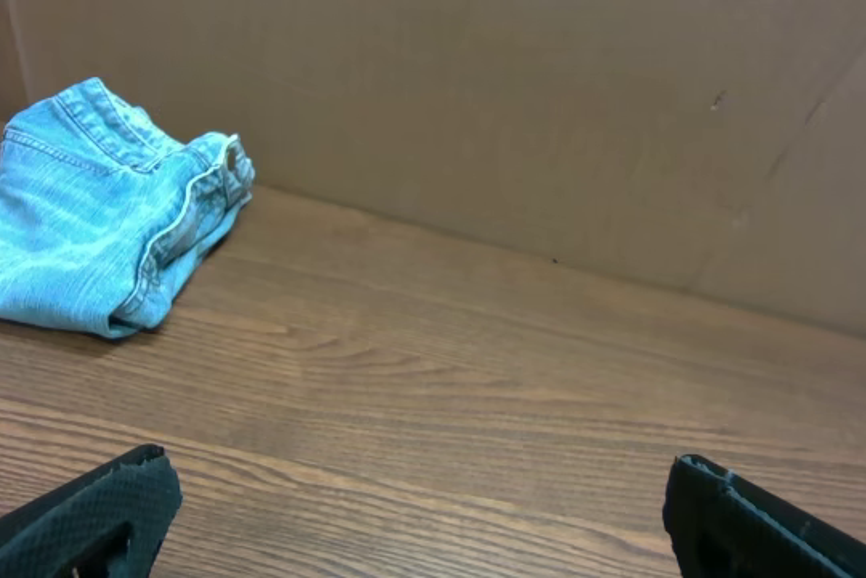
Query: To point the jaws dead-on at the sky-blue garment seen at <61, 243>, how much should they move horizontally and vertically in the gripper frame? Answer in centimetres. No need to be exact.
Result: 26 cm left, 6 cm down
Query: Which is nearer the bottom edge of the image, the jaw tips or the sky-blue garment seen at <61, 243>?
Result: The jaw tips
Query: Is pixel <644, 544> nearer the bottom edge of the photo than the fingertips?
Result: Yes
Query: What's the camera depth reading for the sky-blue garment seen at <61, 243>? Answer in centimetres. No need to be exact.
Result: Roughly 37 cm
